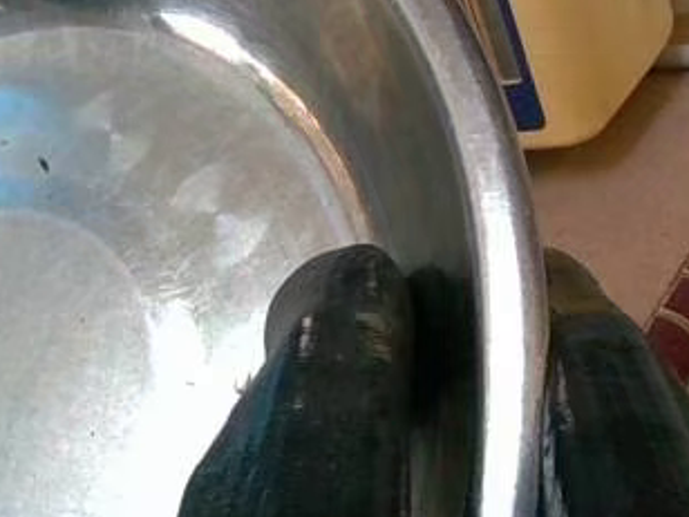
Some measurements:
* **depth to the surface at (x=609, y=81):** 31.6 centimetres
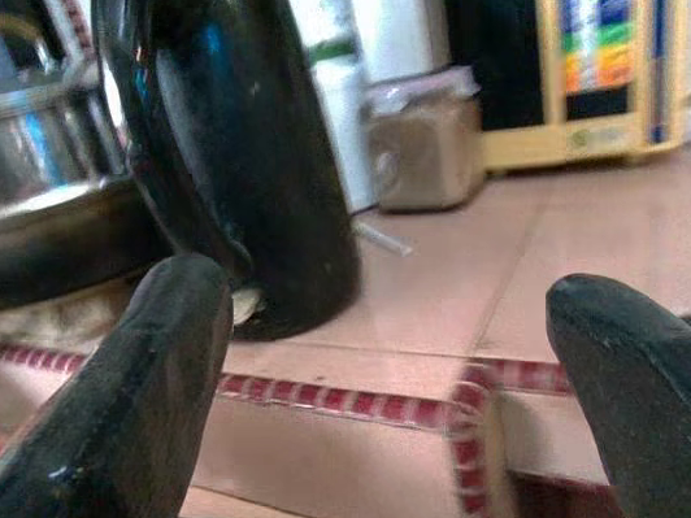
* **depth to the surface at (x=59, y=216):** 40.5 centimetres
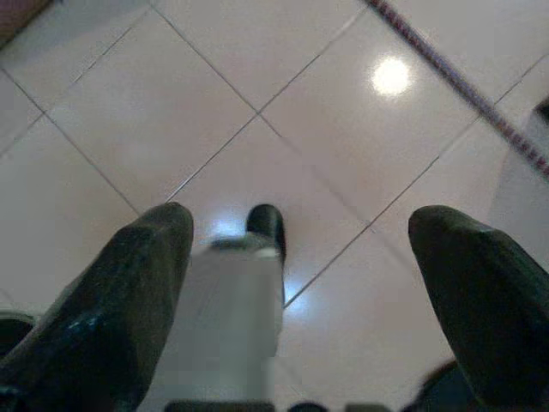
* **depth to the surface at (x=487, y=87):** 62.0 centimetres
